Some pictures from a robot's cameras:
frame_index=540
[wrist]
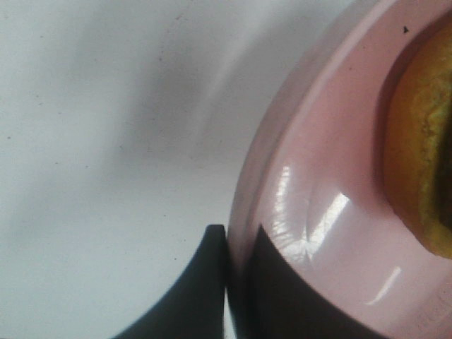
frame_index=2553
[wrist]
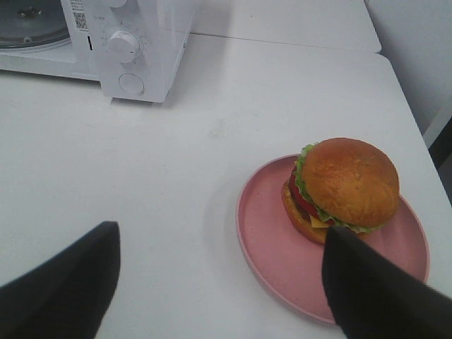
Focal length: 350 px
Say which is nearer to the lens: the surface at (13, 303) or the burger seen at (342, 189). The surface at (13, 303) is nearer the lens.
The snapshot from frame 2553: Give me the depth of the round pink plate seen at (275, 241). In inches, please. 15.1 inches or so.
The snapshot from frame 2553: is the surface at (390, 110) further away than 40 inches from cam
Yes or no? no
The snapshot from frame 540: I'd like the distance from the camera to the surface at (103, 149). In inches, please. It's roughly 6.6 inches from the lens.
